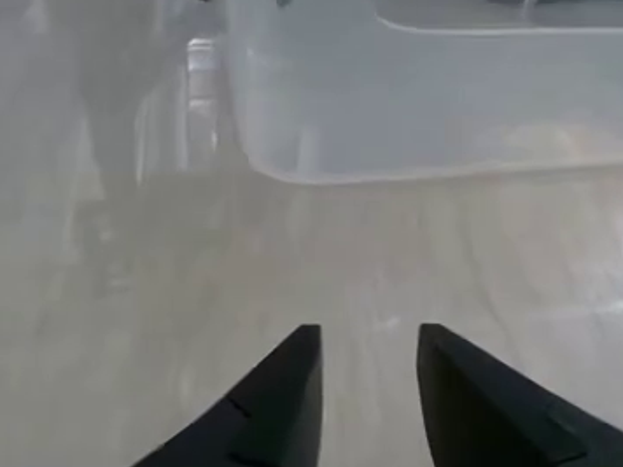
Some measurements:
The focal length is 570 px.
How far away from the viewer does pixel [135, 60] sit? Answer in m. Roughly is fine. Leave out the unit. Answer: 0.26
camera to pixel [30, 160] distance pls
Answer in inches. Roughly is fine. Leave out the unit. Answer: 8
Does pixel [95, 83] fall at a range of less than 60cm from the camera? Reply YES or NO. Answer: YES
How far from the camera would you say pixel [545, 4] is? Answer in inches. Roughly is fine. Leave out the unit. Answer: 13
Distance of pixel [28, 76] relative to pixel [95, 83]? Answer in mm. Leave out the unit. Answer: 27
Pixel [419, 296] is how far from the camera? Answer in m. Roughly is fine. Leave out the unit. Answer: 0.17
